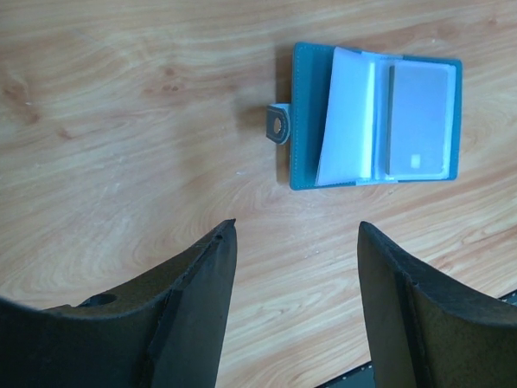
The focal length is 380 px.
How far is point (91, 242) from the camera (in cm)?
25.3
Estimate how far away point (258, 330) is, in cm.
30.0
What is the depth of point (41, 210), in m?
0.241
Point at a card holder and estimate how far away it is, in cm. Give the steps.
Location: (370, 119)
Edge pixels: (362, 184), (365, 52)
Size in pixels = √((365 − 362)² + (184 − 52)²) = 132 px
True size ≈ 10.0 cm
Distance from the camera = focal length × true size ÷ size in pixels = 380 × 10.0 ÷ 132 = 28.8 cm
